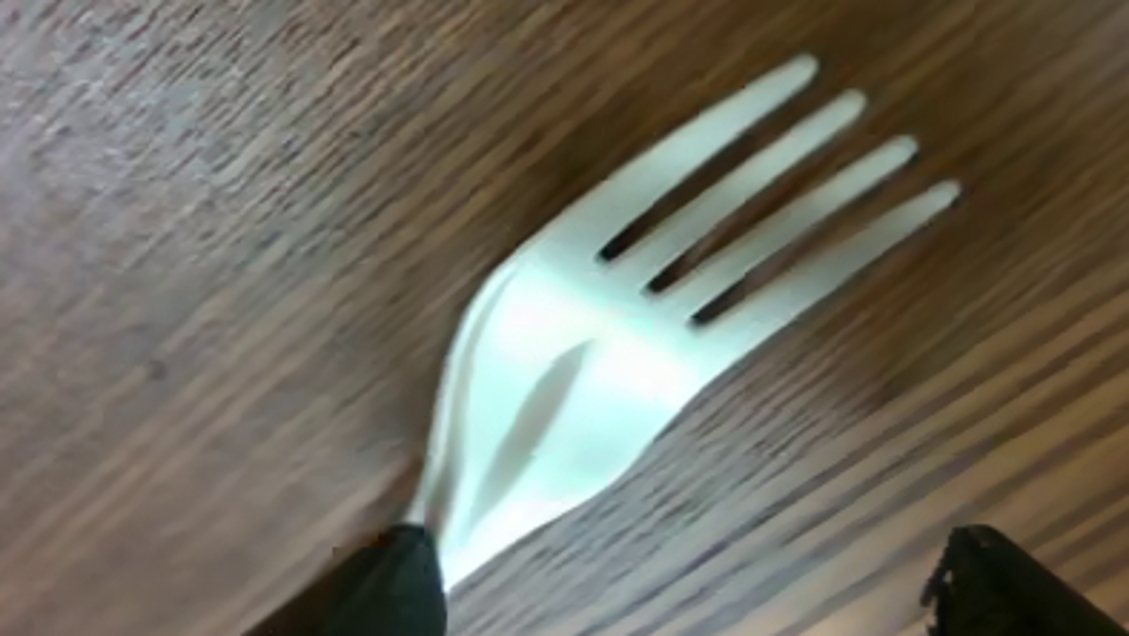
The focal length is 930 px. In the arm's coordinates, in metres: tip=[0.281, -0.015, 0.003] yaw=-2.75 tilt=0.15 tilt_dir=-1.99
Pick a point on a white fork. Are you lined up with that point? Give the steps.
White fork: pixel (646, 328)
Where the gripper would land: (677, 478)
Offset right in the image ≈ -0.004 m
Offset up in the image ≈ 0.021 m
Image right, in the arm's axes = (cos(yaw), sin(yaw)) = (cos(-2.75), sin(-2.75)) = (-0.924, -0.382)
Image up, in the arm's axes = (-sin(yaw), cos(yaw)) = (0.382, -0.924)
Move = offset right · image right + offset up · image up = -0.004 · (-0.924, -0.382) + 0.021 · (0.382, -0.924) = (0.012, -0.018) m
New position = tip + move = (0.281, -0.015) + (0.012, -0.018) = (0.293, -0.033) m
Length of the move = √(0.012² + (-0.018)²) = 0.022 m
Lined up (within 0.02 m)? 0.022 ≥ 0.02, so no
